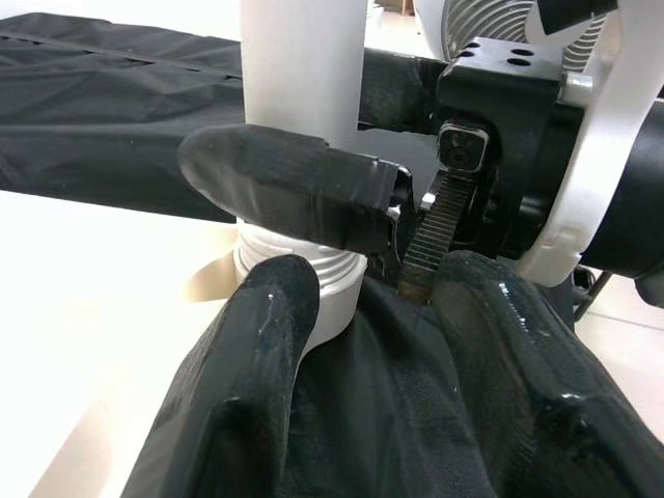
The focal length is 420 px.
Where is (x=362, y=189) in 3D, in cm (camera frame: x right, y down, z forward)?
(0.5, -1.2, 8.9)

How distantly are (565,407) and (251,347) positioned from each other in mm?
43

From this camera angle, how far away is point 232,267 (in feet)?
0.523

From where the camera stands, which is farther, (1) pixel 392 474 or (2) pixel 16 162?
(2) pixel 16 162

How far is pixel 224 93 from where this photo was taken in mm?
340

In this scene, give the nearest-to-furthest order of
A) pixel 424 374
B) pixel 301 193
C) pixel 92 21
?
pixel 301 193
pixel 424 374
pixel 92 21

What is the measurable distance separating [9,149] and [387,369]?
0.260m

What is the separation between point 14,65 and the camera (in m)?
0.356

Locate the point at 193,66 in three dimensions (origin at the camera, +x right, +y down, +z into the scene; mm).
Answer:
(-132, -166, 387)

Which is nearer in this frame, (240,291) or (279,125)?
(240,291)

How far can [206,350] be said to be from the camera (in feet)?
0.208

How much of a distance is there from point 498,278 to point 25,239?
0.174 meters

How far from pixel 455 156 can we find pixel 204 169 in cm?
6.3

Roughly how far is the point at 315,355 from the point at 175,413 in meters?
0.093

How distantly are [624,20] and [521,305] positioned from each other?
6.1 cm

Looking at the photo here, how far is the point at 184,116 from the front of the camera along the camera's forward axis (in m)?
0.307

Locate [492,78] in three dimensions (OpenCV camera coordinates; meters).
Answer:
(0.036, -0.039, 0.097)

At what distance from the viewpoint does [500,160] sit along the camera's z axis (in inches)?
3.96

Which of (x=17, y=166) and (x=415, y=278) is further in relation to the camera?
(x=17, y=166)

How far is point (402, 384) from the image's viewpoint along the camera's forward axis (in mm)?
145

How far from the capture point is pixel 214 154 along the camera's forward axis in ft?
0.328

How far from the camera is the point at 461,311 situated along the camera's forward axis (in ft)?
0.256

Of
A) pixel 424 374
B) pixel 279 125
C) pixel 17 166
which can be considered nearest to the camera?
pixel 279 125
